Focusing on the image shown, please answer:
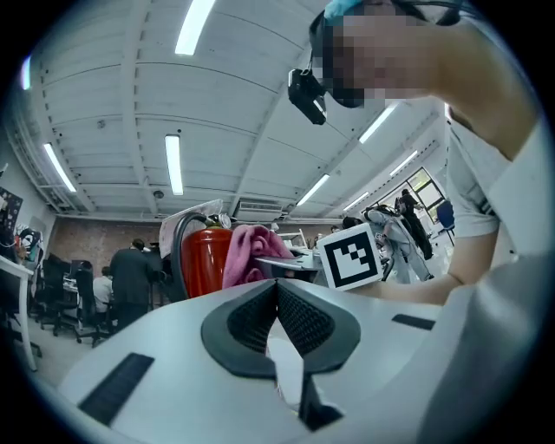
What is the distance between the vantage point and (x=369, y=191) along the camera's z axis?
5072 mm

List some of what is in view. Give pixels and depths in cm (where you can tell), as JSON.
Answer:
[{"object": "person", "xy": [130, 272]}, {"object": "extinguisher", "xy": [204, 259], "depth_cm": 17.9}]

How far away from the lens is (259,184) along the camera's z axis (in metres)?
3.27

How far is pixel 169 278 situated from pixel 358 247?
2.27 m

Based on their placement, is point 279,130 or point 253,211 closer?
point 279,130

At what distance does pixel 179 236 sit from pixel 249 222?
4.14 metres

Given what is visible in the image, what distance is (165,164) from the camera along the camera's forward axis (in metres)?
1.95

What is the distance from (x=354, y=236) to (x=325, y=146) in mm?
3176

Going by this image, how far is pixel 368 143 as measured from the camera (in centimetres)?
267.1

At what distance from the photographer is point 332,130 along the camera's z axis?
7.417 feet

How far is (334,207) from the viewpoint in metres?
5.13

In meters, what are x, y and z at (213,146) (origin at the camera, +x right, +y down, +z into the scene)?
(-1.140, -1.343, 2.021)

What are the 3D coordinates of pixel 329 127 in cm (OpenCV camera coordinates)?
(104.7, -187.7, 217.8)

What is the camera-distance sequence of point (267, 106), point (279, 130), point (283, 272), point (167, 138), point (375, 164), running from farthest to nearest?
point (375, 164), point (279, 130), point (267, 106), point (167, 138), point (283, 272)

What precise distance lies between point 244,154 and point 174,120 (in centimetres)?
136.2

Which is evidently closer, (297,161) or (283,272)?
(283,272)

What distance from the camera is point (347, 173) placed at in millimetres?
3641

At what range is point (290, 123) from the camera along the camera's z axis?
2003mm
